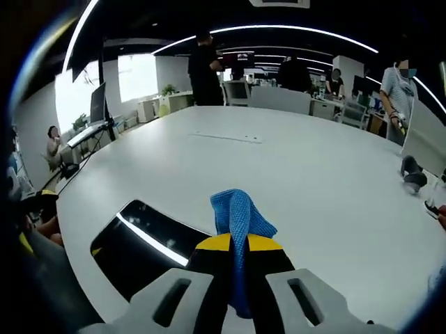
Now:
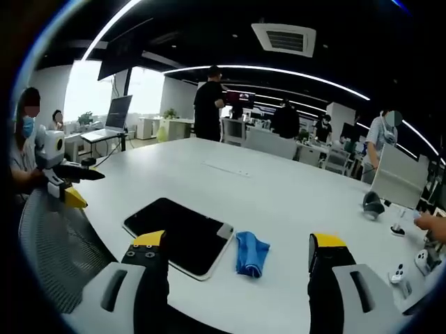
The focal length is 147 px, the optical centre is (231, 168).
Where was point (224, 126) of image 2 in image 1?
[226, 89]
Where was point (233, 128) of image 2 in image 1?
[236, 89]
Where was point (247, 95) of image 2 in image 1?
[245, 55]
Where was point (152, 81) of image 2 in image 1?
[142, 65]
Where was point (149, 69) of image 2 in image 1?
[137, 54]
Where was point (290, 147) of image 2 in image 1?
[304, 100]
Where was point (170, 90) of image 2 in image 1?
[164, 68]
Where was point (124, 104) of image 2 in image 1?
[101, 94]
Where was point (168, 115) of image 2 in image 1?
[167, 92]
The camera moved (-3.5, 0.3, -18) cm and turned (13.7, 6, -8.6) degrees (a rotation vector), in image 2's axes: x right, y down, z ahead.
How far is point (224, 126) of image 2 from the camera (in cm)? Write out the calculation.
Same point in image 1: (226, 89)
Lens distortion: too large to triangulate
Estimated depth ~ 236.9 cm
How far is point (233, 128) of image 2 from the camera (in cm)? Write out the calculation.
Same point in image 1: (236, 89)
Lens distortion: too large to triangulate
Estimated depth ~ 229.3 cm
